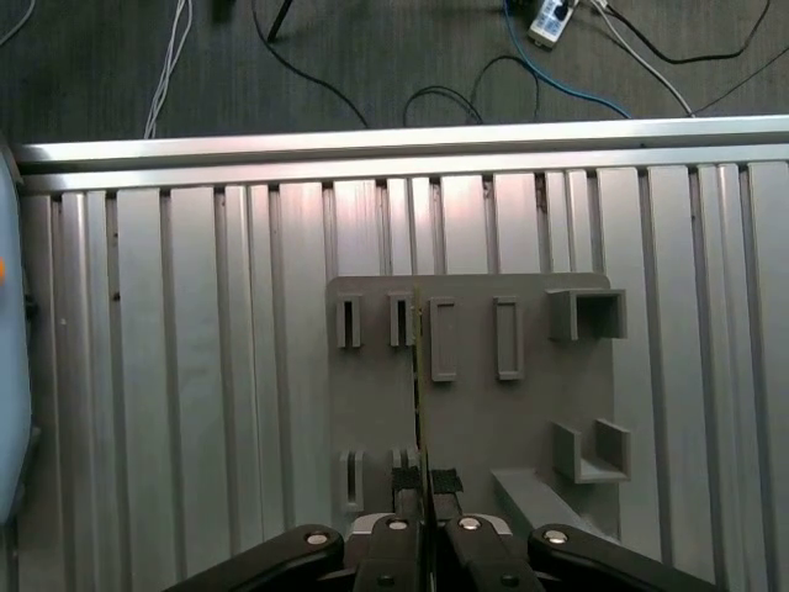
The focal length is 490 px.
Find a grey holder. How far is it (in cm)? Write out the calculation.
Pixel: (609, 465)
Edge pixels: (552, 453), (629, 449)
Size in pixels = sqrt((629 - 552)^2 + (453 - 449)^2) = 77 px
Real size: about 5.1 cm
Depth = focal length * real size / size in pixels = 490 * 5.1 / 77 = 32.5 cm
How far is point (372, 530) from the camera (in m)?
0.11
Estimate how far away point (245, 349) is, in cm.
35.6
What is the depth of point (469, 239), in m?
0.36
